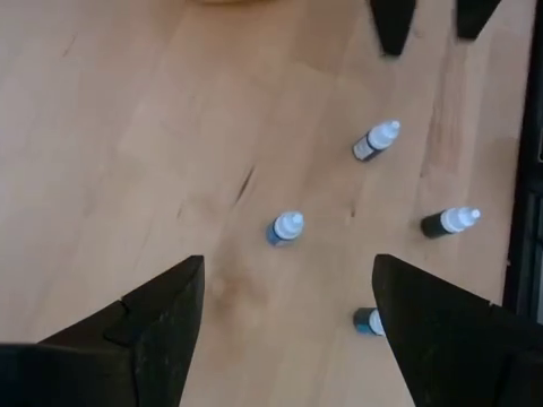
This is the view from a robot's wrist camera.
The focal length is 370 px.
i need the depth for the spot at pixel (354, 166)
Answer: roughly 30.7 centimetres
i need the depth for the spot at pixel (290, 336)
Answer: roughly 25.8 centimetres
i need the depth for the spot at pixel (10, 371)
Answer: roughly 3.3 centimetres
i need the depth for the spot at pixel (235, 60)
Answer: roughly 30.3 centimetres
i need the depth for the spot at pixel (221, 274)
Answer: roughly 25.6 centimetres
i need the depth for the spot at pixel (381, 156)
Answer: roughly 31.6 centimetres
